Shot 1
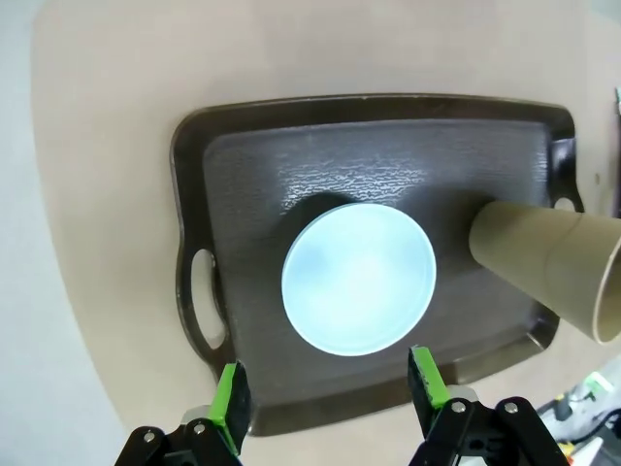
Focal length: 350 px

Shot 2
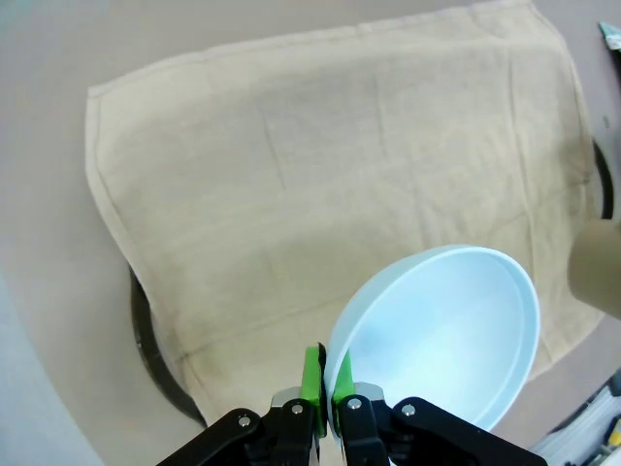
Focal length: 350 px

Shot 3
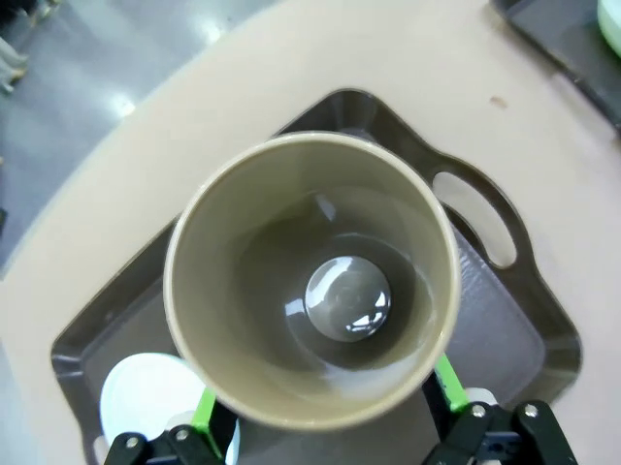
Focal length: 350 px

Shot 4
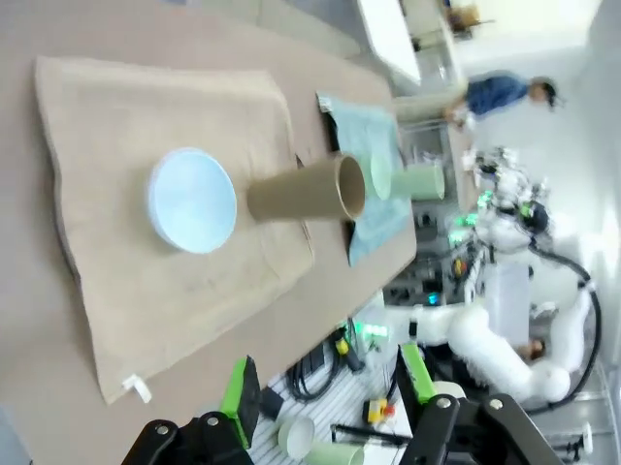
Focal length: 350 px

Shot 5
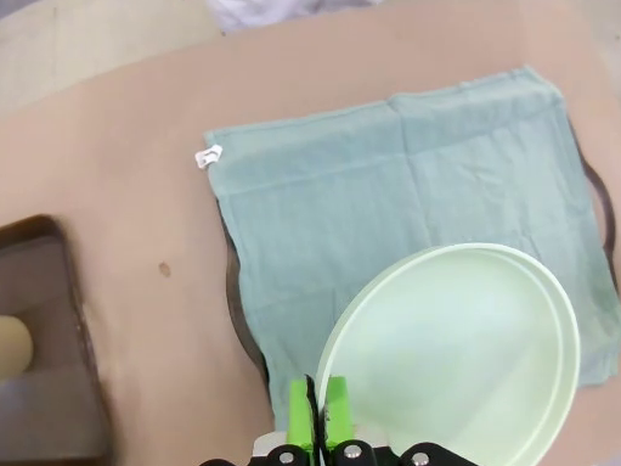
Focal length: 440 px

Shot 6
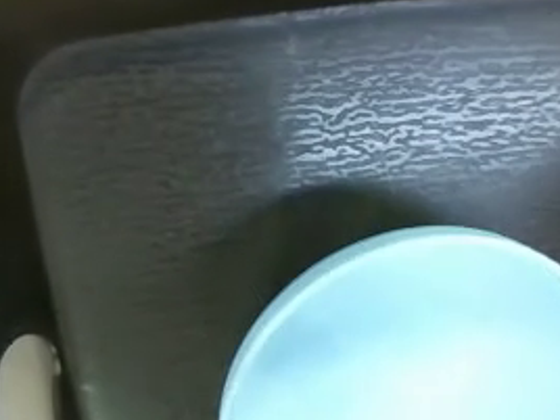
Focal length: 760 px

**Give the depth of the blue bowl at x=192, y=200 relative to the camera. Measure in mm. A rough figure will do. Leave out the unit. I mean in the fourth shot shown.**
401

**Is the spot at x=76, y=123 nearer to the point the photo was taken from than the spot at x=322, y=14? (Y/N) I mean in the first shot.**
Y

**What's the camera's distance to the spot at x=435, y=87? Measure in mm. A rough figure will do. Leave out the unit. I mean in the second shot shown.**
239

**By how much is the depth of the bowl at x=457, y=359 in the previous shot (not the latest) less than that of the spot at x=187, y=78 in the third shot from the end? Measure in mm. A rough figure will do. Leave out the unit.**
282

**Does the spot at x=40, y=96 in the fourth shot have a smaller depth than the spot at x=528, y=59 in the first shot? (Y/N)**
Y

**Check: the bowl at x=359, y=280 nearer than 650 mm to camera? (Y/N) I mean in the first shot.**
Y

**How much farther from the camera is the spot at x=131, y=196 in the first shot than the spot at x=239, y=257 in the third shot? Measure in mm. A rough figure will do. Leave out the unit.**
113

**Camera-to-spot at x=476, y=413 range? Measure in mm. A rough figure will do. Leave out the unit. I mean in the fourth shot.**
88

